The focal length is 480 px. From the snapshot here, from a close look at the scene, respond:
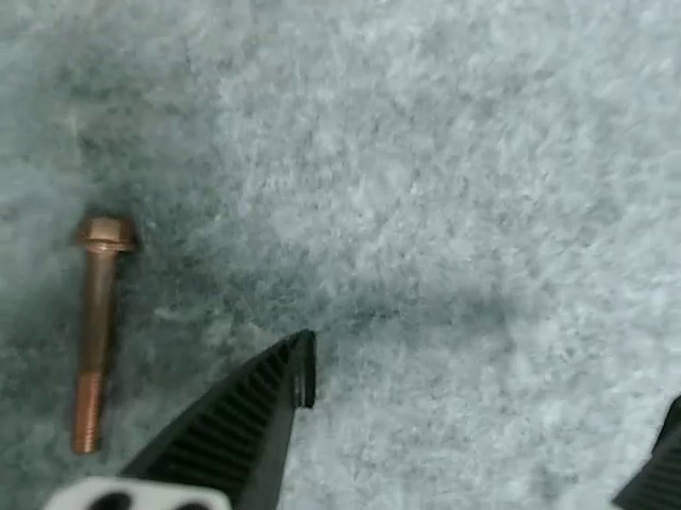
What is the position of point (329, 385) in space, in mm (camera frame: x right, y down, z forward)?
(-7, 40, 146)

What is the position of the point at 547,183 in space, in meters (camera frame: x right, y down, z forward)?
(0.060, -0.022, 0.146)

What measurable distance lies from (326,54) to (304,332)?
89 millimetres

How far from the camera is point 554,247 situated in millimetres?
145

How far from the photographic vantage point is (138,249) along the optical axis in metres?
0.15

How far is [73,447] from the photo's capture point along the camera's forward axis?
0.482 ft

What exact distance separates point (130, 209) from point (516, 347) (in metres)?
0.13

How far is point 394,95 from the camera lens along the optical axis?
0.494 feet

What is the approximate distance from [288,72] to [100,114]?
63mm

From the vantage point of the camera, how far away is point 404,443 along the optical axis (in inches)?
5.66

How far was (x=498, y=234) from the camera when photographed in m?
0.15

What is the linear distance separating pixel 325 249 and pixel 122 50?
93mm

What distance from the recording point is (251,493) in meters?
0.08

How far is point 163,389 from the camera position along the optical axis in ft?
0.49

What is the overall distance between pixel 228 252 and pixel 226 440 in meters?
0.07

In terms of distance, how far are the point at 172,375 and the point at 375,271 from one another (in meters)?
0.07

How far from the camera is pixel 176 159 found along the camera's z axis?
0.503ft

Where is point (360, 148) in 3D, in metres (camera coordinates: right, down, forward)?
(0.003, -0.034, 0.150)
